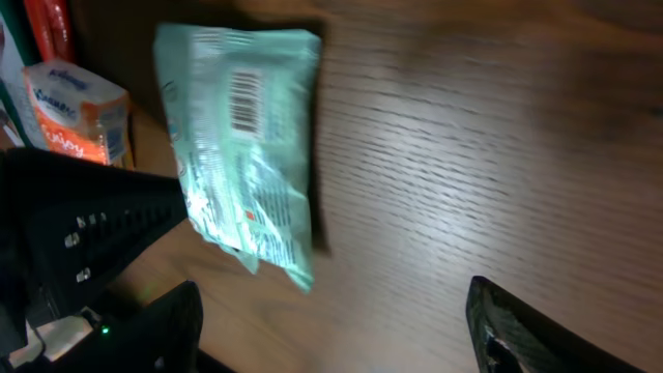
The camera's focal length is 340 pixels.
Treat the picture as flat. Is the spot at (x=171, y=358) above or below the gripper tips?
below
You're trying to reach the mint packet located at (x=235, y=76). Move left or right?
left
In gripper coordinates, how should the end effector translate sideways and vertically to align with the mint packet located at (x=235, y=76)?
left: 4.0 centimeters and up: 5.4 centimeters
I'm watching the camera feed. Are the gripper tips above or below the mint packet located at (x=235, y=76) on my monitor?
below
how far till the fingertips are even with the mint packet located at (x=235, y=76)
7.6 centimeters
